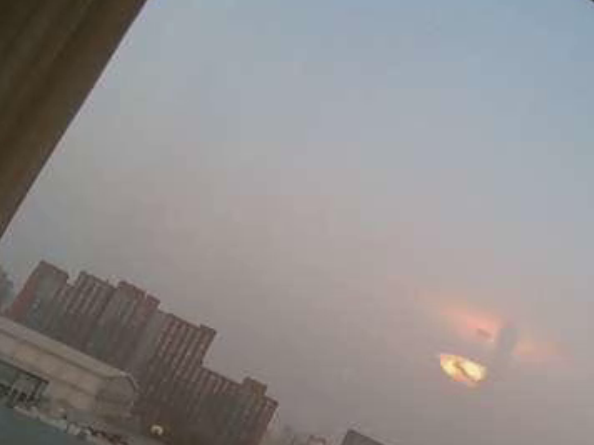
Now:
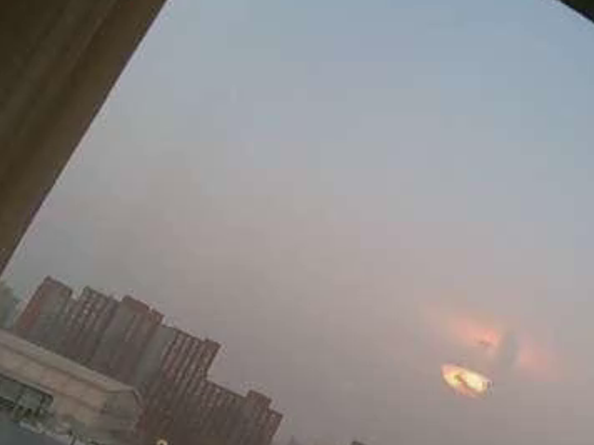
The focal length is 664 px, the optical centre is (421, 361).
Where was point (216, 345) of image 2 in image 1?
[212, 332]
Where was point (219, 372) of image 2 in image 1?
[214, 359]
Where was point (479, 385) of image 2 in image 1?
[478, 374]
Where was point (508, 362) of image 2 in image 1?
[506, 352]
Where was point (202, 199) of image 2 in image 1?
[200, 182]
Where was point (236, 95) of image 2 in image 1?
[235, 78]
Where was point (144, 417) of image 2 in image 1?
[139, 403]
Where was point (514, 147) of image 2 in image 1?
[516, 134]
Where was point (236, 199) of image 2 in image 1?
[234, 183]
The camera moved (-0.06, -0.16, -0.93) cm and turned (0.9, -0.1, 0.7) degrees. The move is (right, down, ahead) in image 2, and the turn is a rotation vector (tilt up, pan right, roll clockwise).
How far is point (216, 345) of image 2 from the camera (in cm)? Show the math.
Match in image 1: (212, 332)
Lens distortion: small
Without the rotation = (212, 332) rotated by (-0.9, 0.1, -0.7) degrees = (213, 345)
Disparity in x = 213 - 216 = -3 px, too small to triangulate
Depth: about 115.3 cm
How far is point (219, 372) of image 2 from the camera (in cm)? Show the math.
Match in image 1: (214, 359)
Lens distortion: small
Without the rotation = (214, 359) rotated by (-0.9, 0.1, -0.7) degrees = (215, 372)
Disparity in x = 215 - 219 = -4 px, too small to triangulate
Depth: about 115.0 cm
